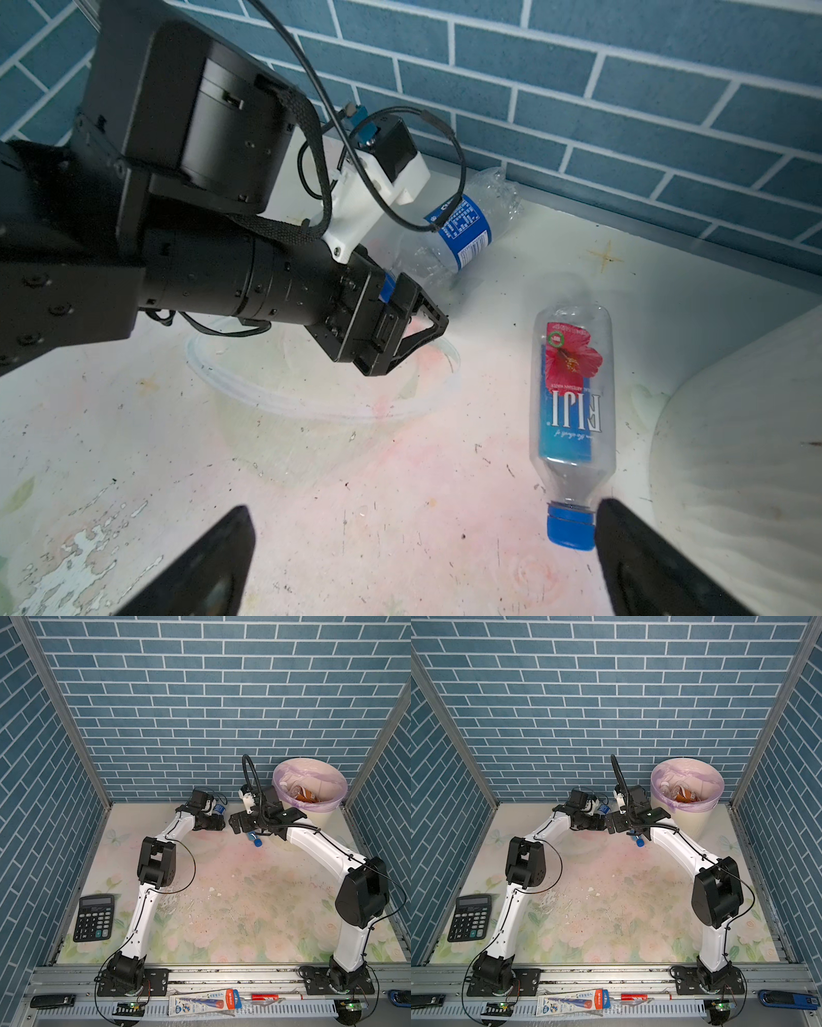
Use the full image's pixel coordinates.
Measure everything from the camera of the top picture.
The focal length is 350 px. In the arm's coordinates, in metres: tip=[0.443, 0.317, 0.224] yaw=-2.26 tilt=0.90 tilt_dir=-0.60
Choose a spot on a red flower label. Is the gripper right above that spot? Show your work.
Red flower label: pixel (571, 357)
Going straight down, the gripper lands at: (445, 501)
Offset right in the picture ≈ 0.100 m
Offset up in the picture ≈ 0.091 m
Picture right, in the arm's axes = (cos(yaw), sin(yaw)) = (cos(-2.26), sin(-2.26)) = (-0.636, -0.772)
Picture up, in the arm's axes = (-sin(yaw), cos(yaw)) = (0.772, -0.636)
Move = offset right × picture right + offset up × picture up = 0.100 × (-0.636, -0.772) + 0.091 × (0.772, -0.636) = (0.007, -0.135) m
Target = tip + move = (0.443, 0.317) + (0.007, -0.135) = (0.450, 0.182) m
Length of the move = √(0.007² + (-0.135)²) = 0.135 m
Lined up (within 0.02 m)? 0.135 ≥ 0.02, so no
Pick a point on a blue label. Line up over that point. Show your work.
Blue label: pixel (457, 234)
Going straight down, the gripper lands at: (445, 501)
Offset right in the picture ≈ 0.021 m
Offset up in the picture ≈ 0.201 m
Picture right, in the arm's axes = (cos(yaw), sin(yaw)) = (cos(-2.26), sin(-2.26)) = (-0.636, -0.772)
Picture up, in the arm's axes = (-sin(yaw), cos(yaw)) = (0.772, -0.636)
Move = offset right × picture right + offset up × picture up = 0.021 × (-0.636, -0.772) + 0.201 × (0.772, -0.636) = (0.142, -0.144) m
Target = tip + move = (0.443, 0.317) + (0.142, -0.144) = (0.585, 0.173) m
Length of the move = √(0.142² + (-0.144)²) = 0.202 m
Lined up already (within 0.02 m)? 0.202 ≥ 0.02, so no
